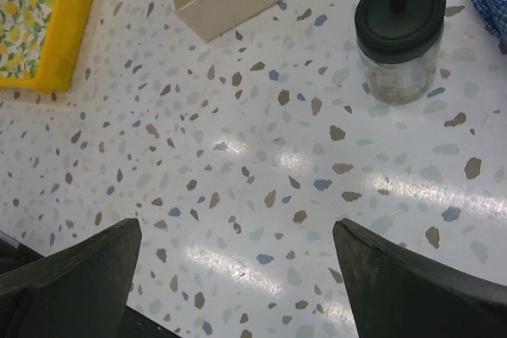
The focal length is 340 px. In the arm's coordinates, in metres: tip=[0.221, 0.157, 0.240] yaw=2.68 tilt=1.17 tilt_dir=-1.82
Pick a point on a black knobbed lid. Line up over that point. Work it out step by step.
Black knobbed lid: pixel (398, 21)
Going straight down, the gripper lands at: (337, 248)
Gap right in the image ≈ 0.079 m
Gap up in the image ≈ 0.156 m
Image right, in the arm's axes = (cos(yaw), sin(yaw)) = (cos(2.68), sin(2.68)) = (-0.895, 0.445)
Image up, in the arm's axes = (-sin(yaw), cos(yaw)) = (-0.445, -0.895)
Move = gap right × image right + gap up × image up = 0.079 × (-0.895, 0.445) + 0.156 × (-0.445, -0.895) = (-0.140, -0.104) m
Target = tip + move = (0.221, 0.157) + (-0.140, -0.104) = (0.081, 0.053) m
Length of the move = √((-0.140)² + (-0.104)²) = 0.174 m
Lined up before moving (within 0.02 m)? 0.174 ≥ 0.02, so no
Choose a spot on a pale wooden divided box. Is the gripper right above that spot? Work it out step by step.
Pale wooden divided box: pixel (213, 1)
Going straight down, the gripper lands at: (337, 248)
Gap right in the image ≈ -0.109 m
Gap up in the image ≈ 0.283 m
Image right, in the arm's axes = (cos(yaw), sin(yaw)) = (cos(2.68), sin(2.68)) = (-0.895, 0.445)
Image up, in the arm's axes = (-sin(yaw), cos(yaw)) = (-0.445, -0.895)
Move = gap right × image right + gap up × image up = -0.109 × (-0.895, 0.445) + 0.283 × (-0.445, -0.895) = (-0.028, -0.302) m
Target = tip + move = (0.221, 0.157) + (-0.028, -0.302) = (0.193, -0.145) m
Length of the move = √((-0.028)² + (-0.302)²) = 0.303 m
Lined up (within 0.02 m)? 0.303 ≥ 0.02, so no
